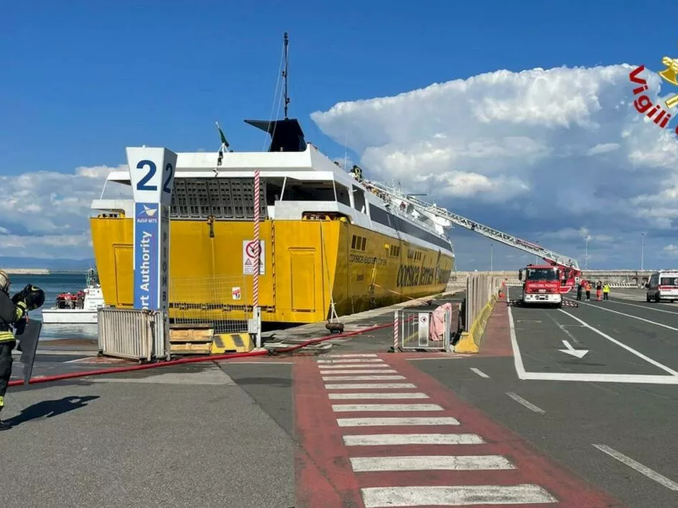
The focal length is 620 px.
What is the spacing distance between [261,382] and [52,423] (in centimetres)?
418

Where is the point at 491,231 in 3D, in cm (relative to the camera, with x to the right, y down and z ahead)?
(1899, -284, 7717)

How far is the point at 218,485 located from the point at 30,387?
22.5ft

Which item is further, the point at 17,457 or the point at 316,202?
the point at 316,202

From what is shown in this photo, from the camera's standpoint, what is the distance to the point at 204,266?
92.9ft

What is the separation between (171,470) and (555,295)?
3568cm

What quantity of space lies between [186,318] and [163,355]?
47.8 feet

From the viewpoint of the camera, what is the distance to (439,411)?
8868 millimetres

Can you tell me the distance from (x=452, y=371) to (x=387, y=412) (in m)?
4.43

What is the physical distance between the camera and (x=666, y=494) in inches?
212

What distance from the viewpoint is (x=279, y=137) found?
36241mm

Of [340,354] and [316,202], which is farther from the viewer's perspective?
[316,202]

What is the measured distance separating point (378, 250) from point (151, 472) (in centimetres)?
2943

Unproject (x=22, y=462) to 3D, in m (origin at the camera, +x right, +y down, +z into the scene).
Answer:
(-3.18, 2.10, 6.37)

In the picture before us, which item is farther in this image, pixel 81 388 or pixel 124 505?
pixel 81 388

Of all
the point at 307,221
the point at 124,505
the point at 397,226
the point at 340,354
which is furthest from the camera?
the point at 397,226

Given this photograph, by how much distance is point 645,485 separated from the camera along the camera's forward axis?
5.64 metres

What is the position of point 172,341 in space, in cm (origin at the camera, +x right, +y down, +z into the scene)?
(-407, 214, 1541)

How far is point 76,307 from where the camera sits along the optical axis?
169 feet

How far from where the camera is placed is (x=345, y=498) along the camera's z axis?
5258 mm

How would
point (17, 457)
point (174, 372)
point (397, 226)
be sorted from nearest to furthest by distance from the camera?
point (17, 457), point (174, 372), point (397, 226)

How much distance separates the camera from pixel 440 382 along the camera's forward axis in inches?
453

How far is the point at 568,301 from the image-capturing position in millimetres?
45403
